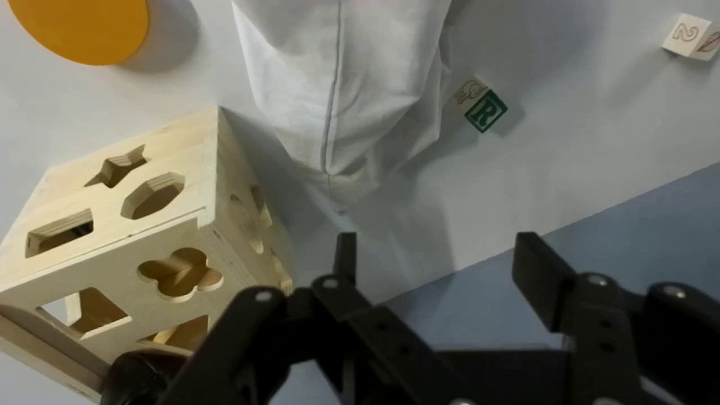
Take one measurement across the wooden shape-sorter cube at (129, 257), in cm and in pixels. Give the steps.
Physical size: about 16.0 cm
Edges: (88, 155), (168, 353)
Size in the image = sqrt((168 - 88)^2 + (353 - 155)^2) = 214 px
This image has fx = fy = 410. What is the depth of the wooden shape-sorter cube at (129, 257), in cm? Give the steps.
Distance = focal length * physical size / size in the image = 410 * 16.0 / 214 = 30.7 cm
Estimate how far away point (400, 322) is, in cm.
9.7
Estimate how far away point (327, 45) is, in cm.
24.8
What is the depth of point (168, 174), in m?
0.262
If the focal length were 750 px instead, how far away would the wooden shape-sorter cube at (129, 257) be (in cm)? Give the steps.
Distance = focal length * physical size / size in the image = 750 * 16.0 / 214 = 56.1 cm
